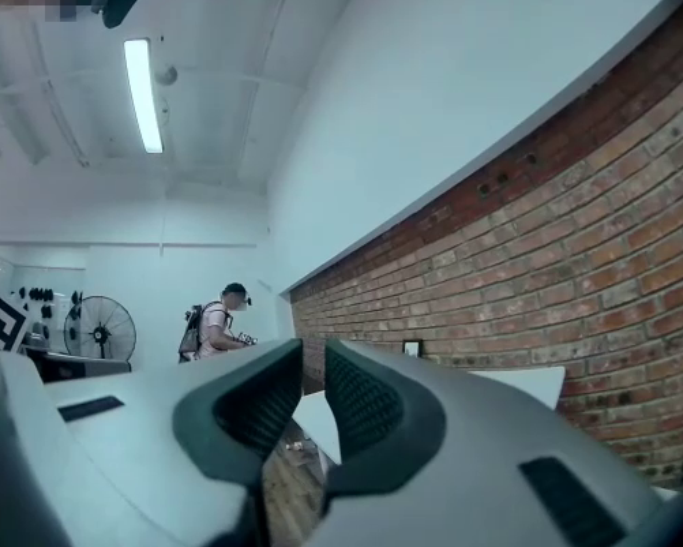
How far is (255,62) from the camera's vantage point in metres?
1.074

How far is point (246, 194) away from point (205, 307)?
6.230 ft

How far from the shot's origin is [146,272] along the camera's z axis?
183.5cm

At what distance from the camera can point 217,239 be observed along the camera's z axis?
236.8cm

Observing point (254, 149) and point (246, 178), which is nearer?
point (254, 149)

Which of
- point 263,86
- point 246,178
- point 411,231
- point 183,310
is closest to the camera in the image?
point 411,231

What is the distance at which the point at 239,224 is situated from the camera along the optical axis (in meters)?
2.560

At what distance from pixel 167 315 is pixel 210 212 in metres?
1.471

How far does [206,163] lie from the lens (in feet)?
6.947

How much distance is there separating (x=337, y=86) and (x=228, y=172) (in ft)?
6.913

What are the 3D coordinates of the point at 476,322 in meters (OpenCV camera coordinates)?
(0.502, 0.192, 0.712)

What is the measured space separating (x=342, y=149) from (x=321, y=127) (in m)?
0.418

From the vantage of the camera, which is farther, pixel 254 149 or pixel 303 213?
pixel 254 149

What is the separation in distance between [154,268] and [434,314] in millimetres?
2832

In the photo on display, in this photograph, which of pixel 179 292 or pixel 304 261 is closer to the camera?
pixel 304 261

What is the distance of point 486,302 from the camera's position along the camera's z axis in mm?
678

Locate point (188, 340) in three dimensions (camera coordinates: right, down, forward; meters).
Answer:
(-1.224, 0.592, 1.402)

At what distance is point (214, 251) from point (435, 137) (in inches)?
103.25

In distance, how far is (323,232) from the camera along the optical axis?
1383 mm

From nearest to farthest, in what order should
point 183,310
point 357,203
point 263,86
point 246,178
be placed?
point 357,203
point 263,86
point 183,310
point 246,178

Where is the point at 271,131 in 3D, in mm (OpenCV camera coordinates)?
(-761, -1597, 1889)

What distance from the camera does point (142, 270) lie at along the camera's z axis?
1.812 meters

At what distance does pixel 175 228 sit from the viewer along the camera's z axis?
2097 millimetres
